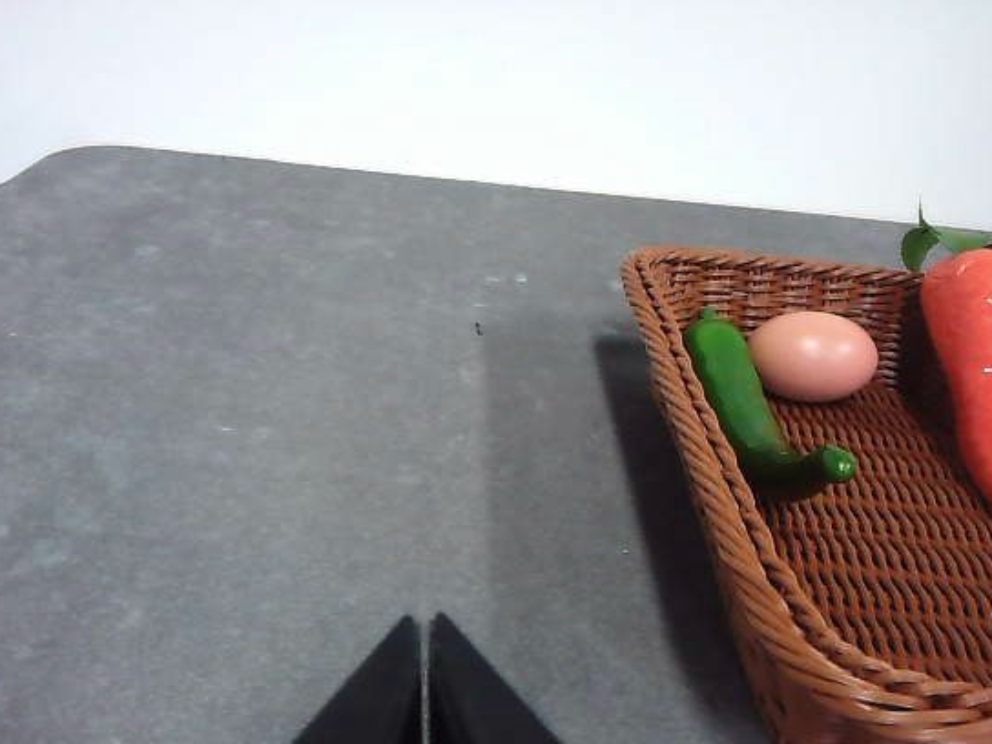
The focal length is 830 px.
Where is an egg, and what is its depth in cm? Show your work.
Location: (810, 356)
Edge pixels: (814, 312), (814, 400)
Apparent size = 400 - 312 = 88 px
Physical size ≈ 4.2 cm
Depth = focal length · physical size / apparent size = 830 · 4.2 / 88 = 39.6 cm
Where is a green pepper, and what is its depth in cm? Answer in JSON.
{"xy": [770, 464], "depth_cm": 31.6}
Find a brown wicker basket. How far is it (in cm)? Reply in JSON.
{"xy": [859, 588], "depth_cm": 30.5}
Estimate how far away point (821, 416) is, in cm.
40.7
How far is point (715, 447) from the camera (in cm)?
27.4
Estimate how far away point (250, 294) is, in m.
0.492
